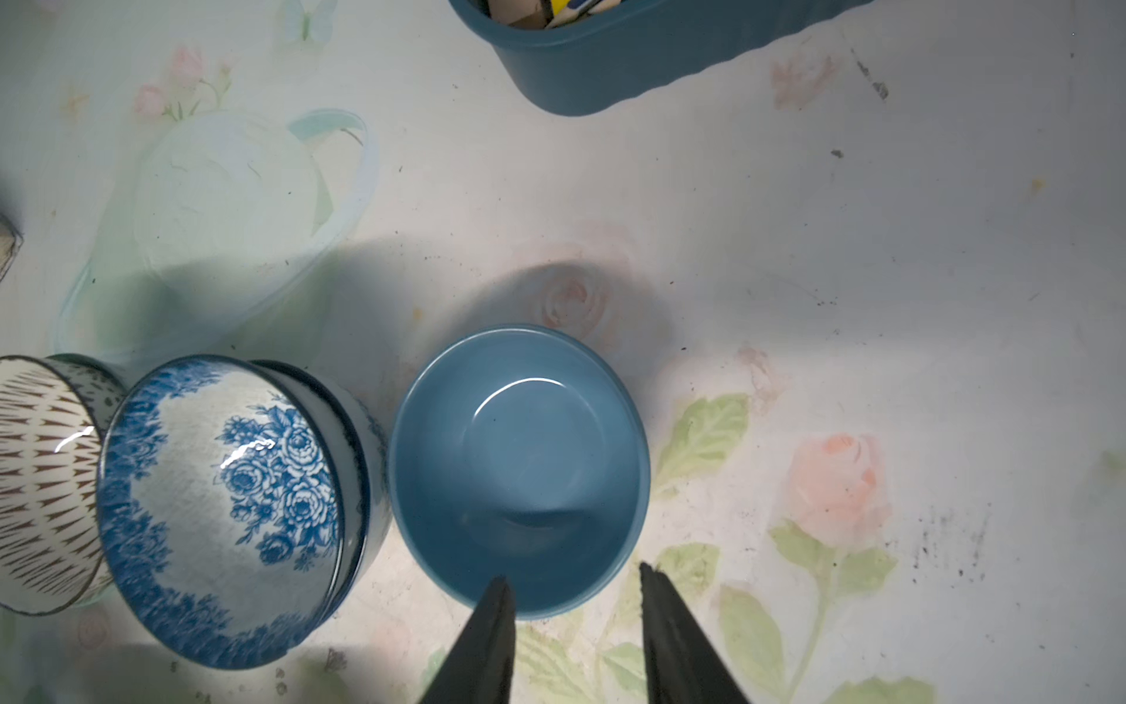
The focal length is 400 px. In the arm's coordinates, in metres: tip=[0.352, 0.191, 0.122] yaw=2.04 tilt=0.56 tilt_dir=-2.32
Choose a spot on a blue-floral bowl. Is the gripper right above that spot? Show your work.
Blue-floral bowl: pixel (240, 473)
Spot straight below the gripper: (607, 489)
Offset right in the picture ~ -0.181 m
Offset up in the picture ~ 0.003 m
Picture right, in the arm's axes = (cos(yaw), sin(yaw)) = (cos(2.04), sin(2.04)) = (-0.452, 0.892)
Picture up, in the arm's axes = (-sin(yaw), cos(yaw)) = (-0.892, -0.452)
Move = offset right * picture right + offset up * picture up = -0.181 * (-0.452, 0.892) + 0.003 * (-0.892, -0.452) = (0.079, -0.163) m
Goal = tip + move = (0.352, 0.191) + (0.079, -0.163) = (0.431, 0.028) m
Length of the move = sqrt(0.079**2 + (-0.163)**2) = 0.181 m
Lined up (within 0.02 m)? 0.181 >= 0.02, so no
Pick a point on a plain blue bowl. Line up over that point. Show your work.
Plain blue bowl: pixel (518, 463)
Spot straight below the gripper: (607, 489)
Offset right in the picture ~ -0.048 m
Offset up in the picture ~ 0.007 m
Picture right, in the arm's axes = (cos(yaw), sin(yaw)) = (cos(2.04), sin(2.04)) = (-0.452, 0.892)
Picture up, in the arm's axes = (-sin(yaw), cos(yaw)) = (-0.892, -0.452)
Move = offset right * picture right + offset up * picture up = -0.048 * (-0.452, 0.892) + 0.007 * (-0.892, -0.452) = (0.015, -0.046) m
Goal = tip + move = (0.352, 0.191) + (0.015, -0.046) = (0.367, 0.145) m
Length of the move = sqrt(0.015**2 + (-0.046)**2) = 0.048 m
Lined up before the move (within 0.02 m)? 0.048 >= 0.02, so no
